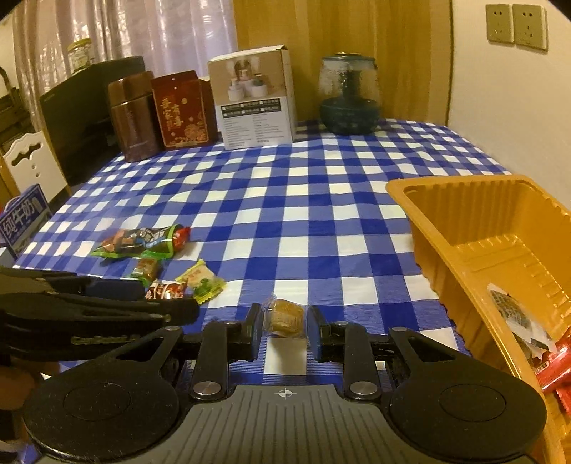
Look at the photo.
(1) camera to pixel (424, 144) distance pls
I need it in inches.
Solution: approximately 16.9 inches
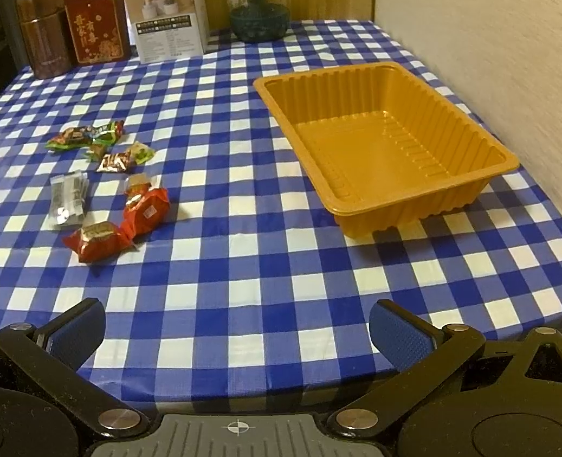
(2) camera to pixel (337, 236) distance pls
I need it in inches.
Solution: approximately 14.9 inches
